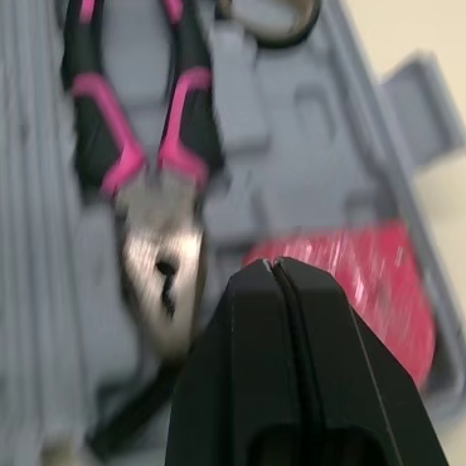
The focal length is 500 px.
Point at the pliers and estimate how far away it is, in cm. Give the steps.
Pixel: (161, 232)
Opposite edges: (76, 171), (222, 151)
Size in the image = √((222 − 76)² + (171 − 151)²) = 147 px
True size ≈ 4.9 cm
Depth = focal length × true size ÷ size in the image = 500 × 4.9 ÷ 147 = 16.7 cm
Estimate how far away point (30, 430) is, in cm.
12.7
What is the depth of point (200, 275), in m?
0.156
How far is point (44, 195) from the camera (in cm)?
15.2
